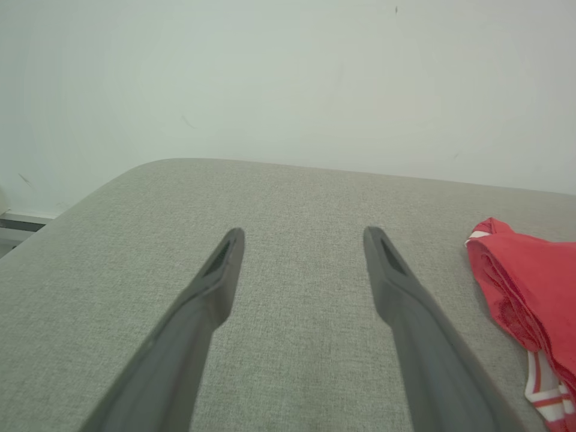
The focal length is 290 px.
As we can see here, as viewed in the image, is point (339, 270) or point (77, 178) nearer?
point (339, 270)

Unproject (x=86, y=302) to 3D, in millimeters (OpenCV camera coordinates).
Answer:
(-161, 69, 233)

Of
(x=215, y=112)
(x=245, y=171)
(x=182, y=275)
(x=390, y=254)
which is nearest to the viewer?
(x=390, y=254)

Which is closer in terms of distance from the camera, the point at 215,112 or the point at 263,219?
the point at 263,219

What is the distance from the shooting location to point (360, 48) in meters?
0.538

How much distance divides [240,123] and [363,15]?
30.3 centimetres

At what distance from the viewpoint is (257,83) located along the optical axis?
1.926 feet

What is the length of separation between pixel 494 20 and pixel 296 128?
396 millimetres

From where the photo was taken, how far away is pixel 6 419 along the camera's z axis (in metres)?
0.159

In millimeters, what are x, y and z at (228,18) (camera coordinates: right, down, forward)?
(-107, -358, 541)

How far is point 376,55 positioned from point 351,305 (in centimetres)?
49.4

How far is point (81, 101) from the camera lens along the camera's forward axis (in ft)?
2.121

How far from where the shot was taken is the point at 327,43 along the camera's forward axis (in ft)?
1.776

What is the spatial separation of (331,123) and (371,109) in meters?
0.084

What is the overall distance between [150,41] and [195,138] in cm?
19.4

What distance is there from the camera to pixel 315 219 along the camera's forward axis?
327 millimetres

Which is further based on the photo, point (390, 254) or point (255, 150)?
point (255, 150)

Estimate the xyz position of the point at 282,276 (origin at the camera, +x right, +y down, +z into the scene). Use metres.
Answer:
(-0.005, 0.053, 0.255)

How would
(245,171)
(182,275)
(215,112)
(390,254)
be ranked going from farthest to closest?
(215,112)
(245,171)
(182,275)
(390,254)

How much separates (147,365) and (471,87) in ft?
2.216

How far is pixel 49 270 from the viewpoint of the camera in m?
0.266

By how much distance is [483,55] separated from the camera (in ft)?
1.697

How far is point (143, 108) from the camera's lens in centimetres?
63.8
